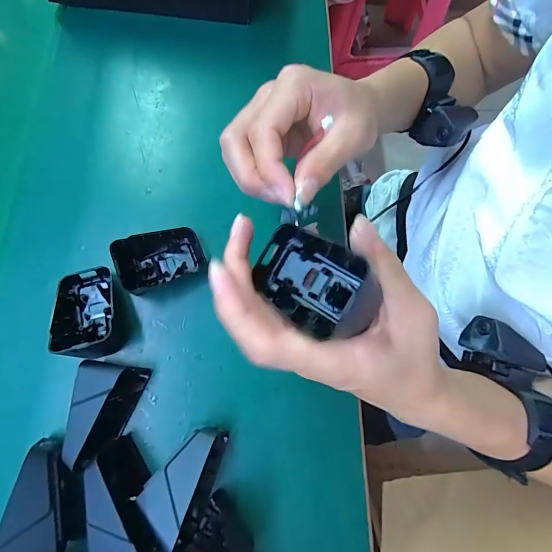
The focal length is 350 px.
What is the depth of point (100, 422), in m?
0.226
